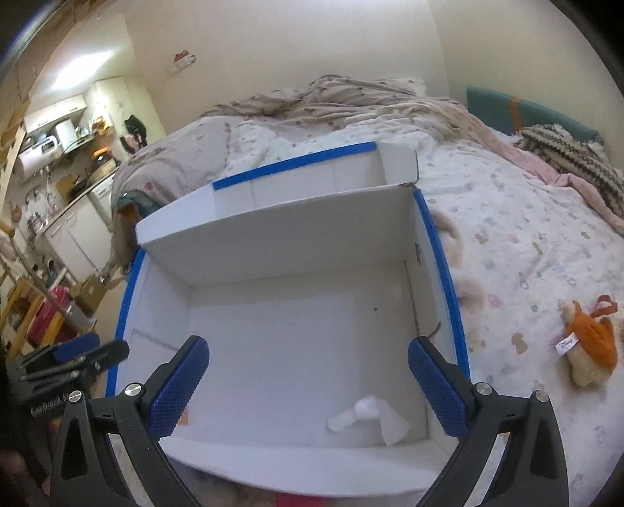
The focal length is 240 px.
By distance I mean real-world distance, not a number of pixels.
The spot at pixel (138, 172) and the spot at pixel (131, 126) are 2.98 meters apart.
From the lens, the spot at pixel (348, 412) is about 0.21 meters away.
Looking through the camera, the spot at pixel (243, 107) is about 1.20 meters away.
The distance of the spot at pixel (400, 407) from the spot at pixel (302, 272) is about 0.20 meters.
